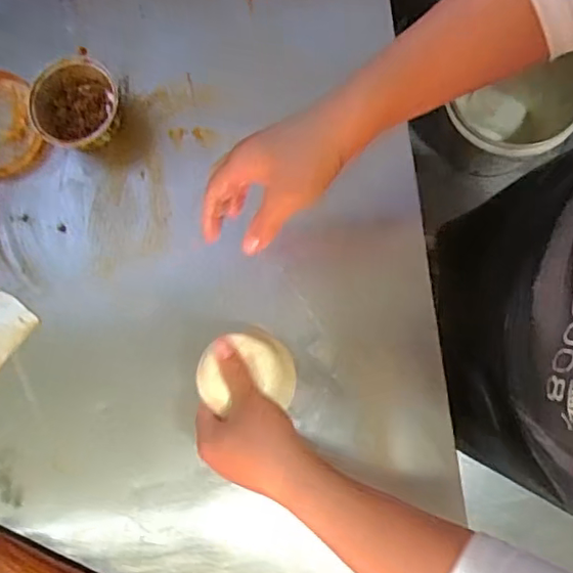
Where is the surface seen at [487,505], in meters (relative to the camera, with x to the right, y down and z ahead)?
(0.407, 0.444, 1.181)

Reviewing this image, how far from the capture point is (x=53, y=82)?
1.694 feet

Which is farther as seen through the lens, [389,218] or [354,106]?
[389,218]

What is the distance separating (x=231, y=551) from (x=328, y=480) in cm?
18.7

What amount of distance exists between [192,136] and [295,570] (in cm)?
39.4

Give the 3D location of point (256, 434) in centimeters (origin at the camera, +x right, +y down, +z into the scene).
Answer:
(-2.0, 9.7, 38.3)

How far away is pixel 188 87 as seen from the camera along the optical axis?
54.0 centimetres

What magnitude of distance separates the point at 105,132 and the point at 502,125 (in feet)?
1.128

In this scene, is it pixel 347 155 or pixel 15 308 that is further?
pixel 15 308

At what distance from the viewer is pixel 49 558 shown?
1.528 ft

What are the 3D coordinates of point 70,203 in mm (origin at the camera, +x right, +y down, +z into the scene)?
(-200, -77, 538)

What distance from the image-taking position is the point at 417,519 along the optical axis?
0.354 meters

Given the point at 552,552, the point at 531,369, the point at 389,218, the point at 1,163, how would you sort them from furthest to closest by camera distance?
the point at 552,552, the point at 389,218, the point at 1,163, the point at 531,369

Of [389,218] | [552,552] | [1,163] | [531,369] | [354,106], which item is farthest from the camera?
[552,552]

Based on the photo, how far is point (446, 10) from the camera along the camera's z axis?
332mm

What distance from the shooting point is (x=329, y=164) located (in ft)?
1.219

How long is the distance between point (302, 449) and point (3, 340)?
301mm

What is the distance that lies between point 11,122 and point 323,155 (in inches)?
13.50

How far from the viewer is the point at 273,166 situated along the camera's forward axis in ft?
1.211

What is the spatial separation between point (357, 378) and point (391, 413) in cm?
6.0

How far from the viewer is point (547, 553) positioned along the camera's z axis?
1122 mm

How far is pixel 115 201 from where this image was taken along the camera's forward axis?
1.757ft
